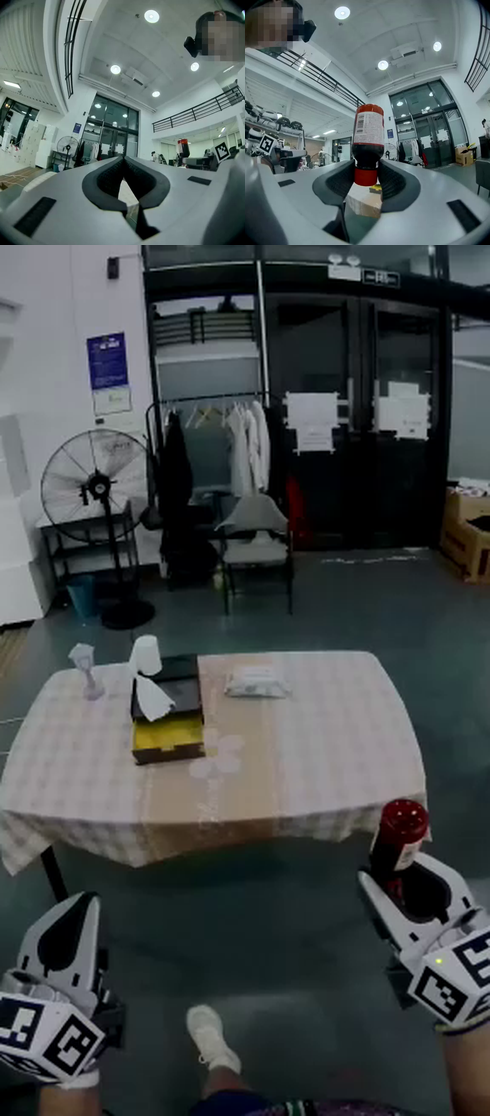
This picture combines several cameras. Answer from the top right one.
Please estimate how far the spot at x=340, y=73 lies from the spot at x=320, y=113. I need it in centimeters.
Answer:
232.3 centimeters
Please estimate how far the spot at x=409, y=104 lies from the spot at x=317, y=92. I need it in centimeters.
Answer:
457.6 centimeters
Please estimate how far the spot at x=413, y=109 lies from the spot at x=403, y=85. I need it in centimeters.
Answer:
171.5 centimeters
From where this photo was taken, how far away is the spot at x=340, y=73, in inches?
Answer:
126.7 inches
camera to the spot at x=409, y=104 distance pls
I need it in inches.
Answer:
157.5 inches
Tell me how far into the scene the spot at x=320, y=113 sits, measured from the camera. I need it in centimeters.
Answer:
269.2 centimeters
